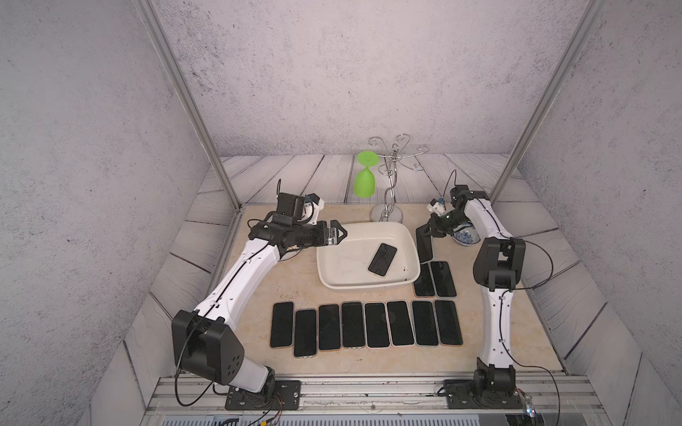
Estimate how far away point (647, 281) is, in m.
0.612
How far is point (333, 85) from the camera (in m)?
0.880
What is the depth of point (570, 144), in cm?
82.2
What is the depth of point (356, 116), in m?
0.962
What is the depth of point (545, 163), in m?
0.932
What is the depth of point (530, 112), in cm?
94.6
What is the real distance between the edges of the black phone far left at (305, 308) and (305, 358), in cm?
15.2
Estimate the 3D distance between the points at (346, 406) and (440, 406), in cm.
25.7
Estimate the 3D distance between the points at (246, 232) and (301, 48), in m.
0.728
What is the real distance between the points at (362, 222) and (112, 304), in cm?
84.8
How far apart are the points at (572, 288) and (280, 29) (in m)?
1.162
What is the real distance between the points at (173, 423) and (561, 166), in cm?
135.6
